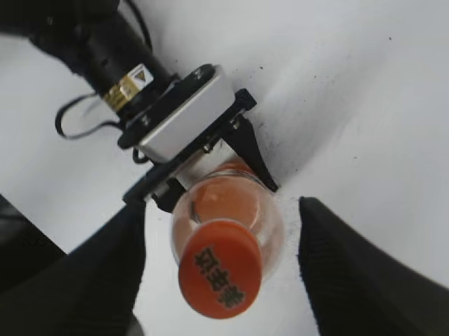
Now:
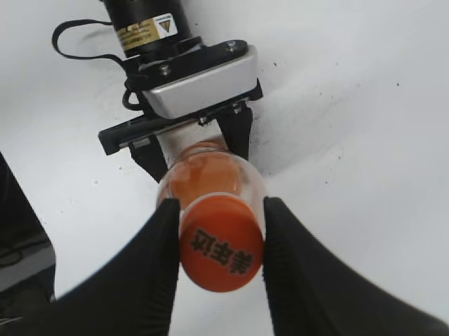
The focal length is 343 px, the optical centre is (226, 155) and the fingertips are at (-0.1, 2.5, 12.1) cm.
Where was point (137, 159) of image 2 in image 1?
[163, 207]
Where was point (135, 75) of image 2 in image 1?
[124, 134]
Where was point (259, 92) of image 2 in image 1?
[251, 100]
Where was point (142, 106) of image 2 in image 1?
[146, 157]
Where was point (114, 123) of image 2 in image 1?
[134, 180]
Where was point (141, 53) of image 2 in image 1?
[129, 110]
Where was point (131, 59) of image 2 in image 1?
[122, 119]
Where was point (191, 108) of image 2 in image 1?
[182, 144]
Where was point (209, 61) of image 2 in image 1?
[182, 96]
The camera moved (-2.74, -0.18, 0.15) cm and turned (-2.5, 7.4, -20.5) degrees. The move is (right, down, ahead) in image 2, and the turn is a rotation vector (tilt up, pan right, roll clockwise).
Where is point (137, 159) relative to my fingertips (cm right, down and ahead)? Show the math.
Same point in image 1: (163, 207)
Lens distortion: small
With the camera's turn undone = (163, 207) rotated by (2.5, -7.4, 20.5) degrees = (105, 160)
Parallax in x = 105 − 137 = -32 px
Pixels from centre = 105 − 226 = -121 px
Depth = (focal length × move right − pixels from centre × move ahead) / parallax = (343 × (-2.74) − (-121) × 0.15) / (-32) = (-939.82 − (-18.15)) / (-32) = -921.67 / (-32) = 28.8 cm
Right of the camera = (x − centre x) × depth / focal length = (137 − 226) × 28.8 / 343 = -7.5 cm
Down from the camera = (y − centre y) × depth / focal length = (159 − 155) × 28.8 / 343 = 0.3 cm
From the fingertips = (right, down, depth) − fingertips = (-7.5, 0.3, 28.8) − (-0.1, 2.5, 12.1) = (-7.4, -2.2, 16.7) cm
Would the fingertips close on that exact spot? no
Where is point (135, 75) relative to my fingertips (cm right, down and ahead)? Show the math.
Same point in image 1: (124, 134)
Lens distortion: small
With the camera's turn undone = (124, 134) rotated by (2.5, -7.4, 20.5) degrees = (91, 74)
Parallax in x = 91 − 135 = -44 px
Pixels from centre = 91 − 226 = -135 px
Depth = (focal length × move right − pixels from centre × move ahead) / parallax = (343 × (-2.74) − (-135) × 0.15) / (-44) = (-939.82 − (-20.25)) / (-44) = -919.57 / (-44) = 20.9 cm
Right of the camera = (x − centre x) × depth / focal length = (135 − 226) × 20.9 / 343 = -5.5 cm
Down from the camera = (y − centre y) × depth / focal length = (75 − 155) × 20.9 / 343 = -4.9 cm
From the fingertips = (right, down, depth) − fingertips = (-5.5, -4.9, 20.9) − (-0.1, 2.5, 12.1) = (-5.4, -7.4, 8.8) cm
Would the fingertips close on that exact spot? no
